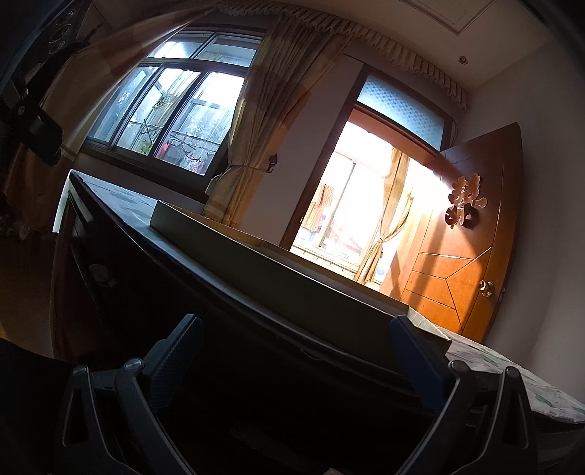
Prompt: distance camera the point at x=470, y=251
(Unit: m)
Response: 0.863 m

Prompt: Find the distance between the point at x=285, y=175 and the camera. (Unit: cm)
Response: 125.3 cm

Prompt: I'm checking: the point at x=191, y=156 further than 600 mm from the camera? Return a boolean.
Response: True

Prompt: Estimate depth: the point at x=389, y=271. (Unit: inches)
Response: 61.1 in

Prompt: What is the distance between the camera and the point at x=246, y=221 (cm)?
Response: 123.8 cm

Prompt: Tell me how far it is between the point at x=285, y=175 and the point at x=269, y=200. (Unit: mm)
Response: 177 mm

